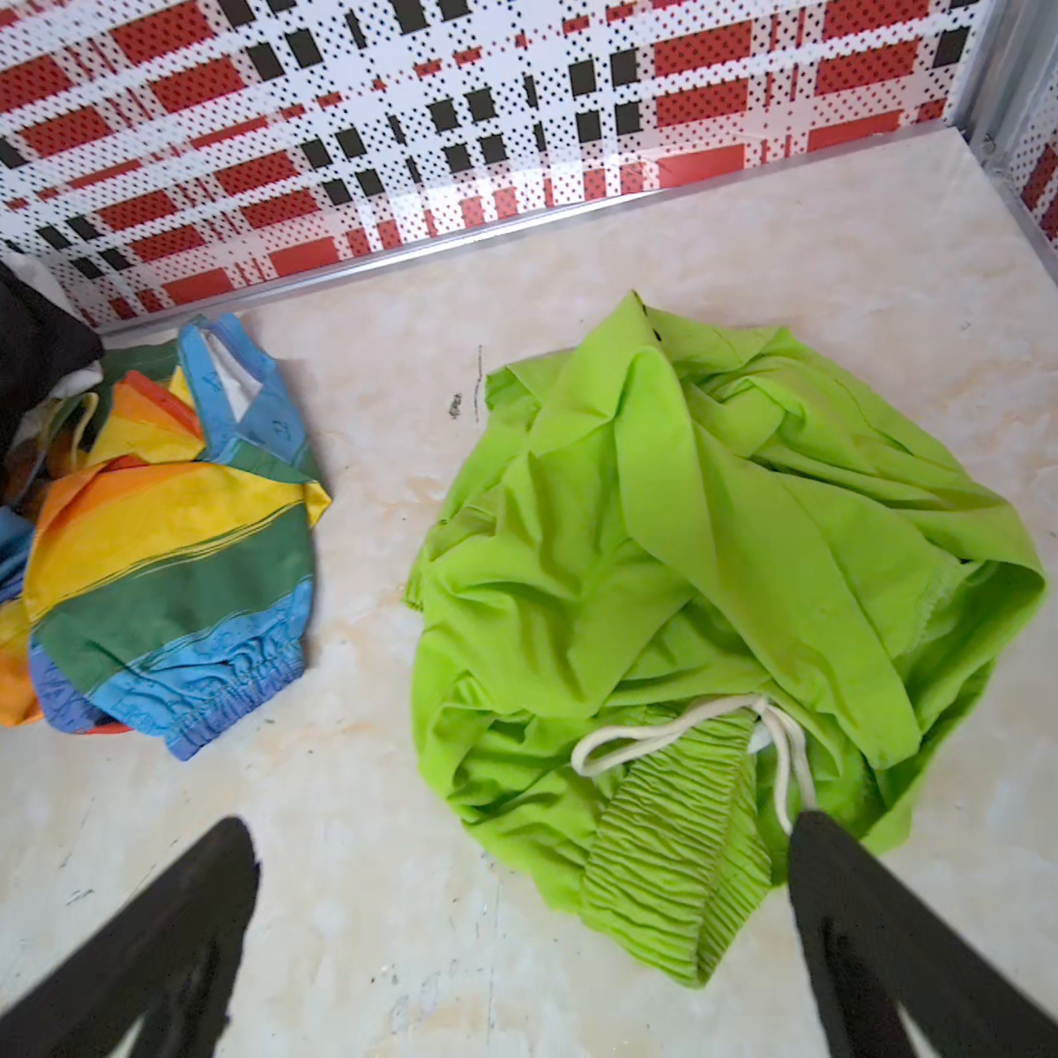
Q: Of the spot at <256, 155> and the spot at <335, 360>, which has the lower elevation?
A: spot at <335, 360>
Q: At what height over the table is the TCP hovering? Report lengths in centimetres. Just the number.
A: 21.1
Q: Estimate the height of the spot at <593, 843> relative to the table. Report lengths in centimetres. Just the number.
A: 5.1
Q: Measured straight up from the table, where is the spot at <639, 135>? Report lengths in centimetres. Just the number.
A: 1.6
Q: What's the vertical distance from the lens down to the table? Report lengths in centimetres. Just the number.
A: 31.5
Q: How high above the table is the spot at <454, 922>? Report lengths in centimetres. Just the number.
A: 0.0
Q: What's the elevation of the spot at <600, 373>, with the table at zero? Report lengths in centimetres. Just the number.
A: 10.8
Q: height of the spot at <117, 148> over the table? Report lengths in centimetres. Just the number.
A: 11.0
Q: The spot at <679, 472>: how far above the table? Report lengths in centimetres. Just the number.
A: 9.9
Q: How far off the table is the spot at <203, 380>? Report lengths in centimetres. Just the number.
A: 2.5
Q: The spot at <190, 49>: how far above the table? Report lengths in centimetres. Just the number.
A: 15.2
